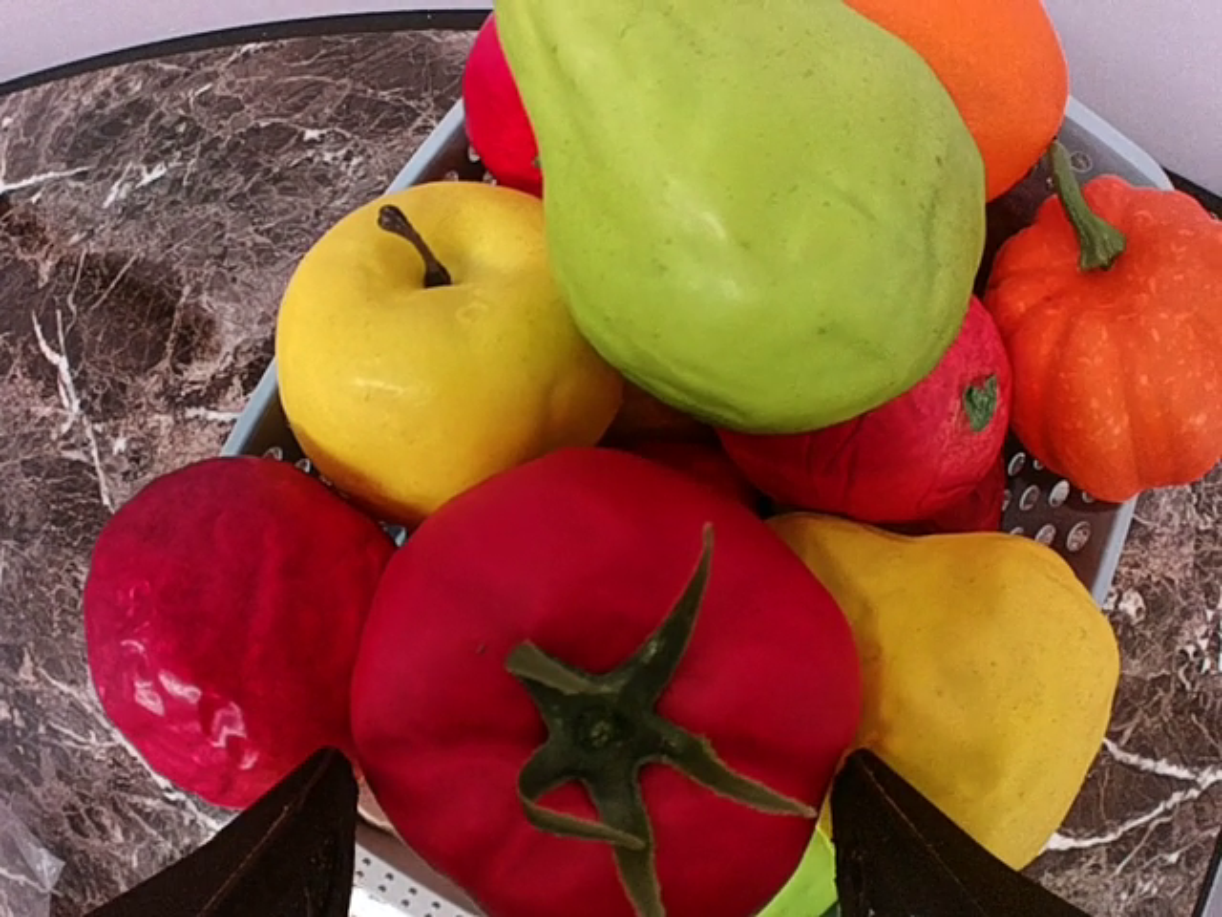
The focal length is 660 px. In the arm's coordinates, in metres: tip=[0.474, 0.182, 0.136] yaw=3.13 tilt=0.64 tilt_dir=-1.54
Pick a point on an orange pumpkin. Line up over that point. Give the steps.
Orange pumpkin: pixel (1117, 363)
Where the gripper would land: (595, 791)
Error right in the picture ≈ 0.106 m
Error up in the picture ≈ 0.071 m
Picture right, in the arm's axes = (cos(yaw), sin(yaw)) = (cos(3.13), sin(3.13)) = (-1.000, 0.012)
Picture up, in the arm's axes = (-sin(yaw), cos(yaw)) = (-0.012, -1.000)
Move = error right × picture right + error up × picture up = 0.106 × (-1.000, 0.012) + 0.071 × (-0.012, -1.000) = (-0.107, -0.070) m
New position = tip + move = (0.474, 0.182) + (-0.107, -0.070) = (0.367, 0.112) m
Length of the move = √((-0.107)² + (-0.070)²) = 0.128 m
Already lined up (within 0.02 m)? 0.128 ≥ 0.02, so no
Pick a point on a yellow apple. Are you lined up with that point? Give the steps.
Yellow apple: pixel (430, 344)
Where the gripper would land: (595, 791)
Error right in the picture ≈ -0.027 m
Error up in the picture ≈ 0.073 m
Picture right, in the arm's axes = (cos(yaw), sin(yaw)) = (cos(3.13), sin(3.13)) = (-1.000, 0.012)
Picture up, in the arm's axes = (-sin(yaw), cos(yaw)) = (-0.012, -1.000)
Move = error right × picture right + error up × picture up = -0.027 × (-1.000, 0.012) + 0.073 × (-0.012, -1.000) = (0.026, -0.073) m
New position = tip + move = (0.474, 0.182) + (0.026, -0.073) = (0.500, 0.109) m
Length of the move = √(0.026² + (-0.073)²) = 0.077 m
Lined up (within 0.02 m)? 0.077 ≥ 0.02, so no
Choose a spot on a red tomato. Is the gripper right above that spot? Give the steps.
Red tomato: pixel (602, 688)
Where the gripper would land: (595, 791)
Error right in the picture ≈ 0.002 m
Error up in the picture ≈ 0.021 m
Picture right, in the arm's axes = (cos(yaw), sin(yaw)) = (cos(3.13), sin(3.13)) = (-1.000, 0.012)
Picture up, in the arm's axes = (-sin(yaw), cos(yaw)) = (-0.012, -1.000)
Move = error right × picture right + error up × picture up = 0.002 × (-1.000, 0.012) + 0.021 × (-0.012, -1.000) = (-0.002, -0.021) m
New position = tip + move = (0.474, 0.182) + (-0.002, -0.021) = (0.472, 0.161) m
Length of the move = √((-0.002)² + (-0.021)²) = 0.021 m
Lined up (within 0.02 m)? 0.021 ≥ 0.02, so no
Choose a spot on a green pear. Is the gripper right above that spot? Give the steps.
Green pear: pixel (764, 191)
Where the gripper would land: (595, 791)
Error right in the picture ≈ 0.020 m
Error up in the picture ≈ 0.075 m
Picture right, in the arm's axes = (cos(yaw), sin(yaw)) = (cos(3.13), sin(3.13)) = (-1.000, 0.012)
Picture up, in the arm's axes = (-sin(yaw), cos(yaw)) = (-0.012, -1.000)
Move = error right × picture right + error up × picture up = 0.020 × (-1.000, 0.012) + 0.075 × (-0.012, -1.000) = (-0.021, -0.075) m
New position = tip + move = (0.474, 0.182) + (-0.021, -0.075) = (0.453, 0.107) m
Length of the move = √((-0.021)² + (-0.075)²) = 0.078 m
Lined up (within 0.02 m)? 0.078 ≥ 0.02, so no
